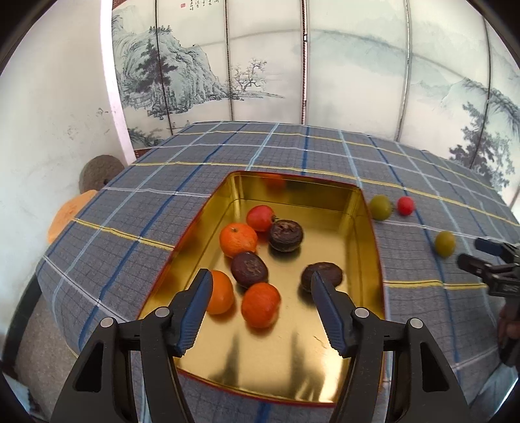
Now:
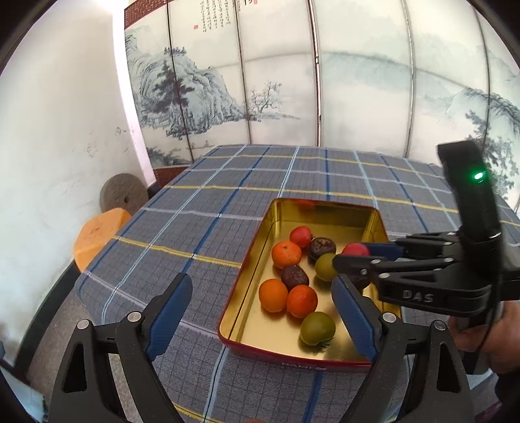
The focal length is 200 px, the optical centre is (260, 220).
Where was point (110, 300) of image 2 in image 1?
[59, 287]
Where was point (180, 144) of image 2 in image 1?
[161, 124]
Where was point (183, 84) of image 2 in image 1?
[166, 62]
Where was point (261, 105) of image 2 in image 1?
[245, 83]
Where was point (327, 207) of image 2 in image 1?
[298, 184]
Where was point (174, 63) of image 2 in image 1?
[158, 42]
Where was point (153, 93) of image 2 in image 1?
[136, 72]
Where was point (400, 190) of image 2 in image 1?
[389, 172]
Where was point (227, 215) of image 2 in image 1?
[183, 192]
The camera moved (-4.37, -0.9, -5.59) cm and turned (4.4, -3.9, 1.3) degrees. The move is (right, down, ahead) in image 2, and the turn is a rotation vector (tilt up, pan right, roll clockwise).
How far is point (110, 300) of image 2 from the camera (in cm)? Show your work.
In image 1: (59, 287)
Lens distortion: too large to triangulate
Estimated depth ≈ 23.2 cm
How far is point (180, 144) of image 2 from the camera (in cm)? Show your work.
In image 1: (161, 124)
Lens distortion: too large to triangulate
Estimated depth ≈ 139.3 cm
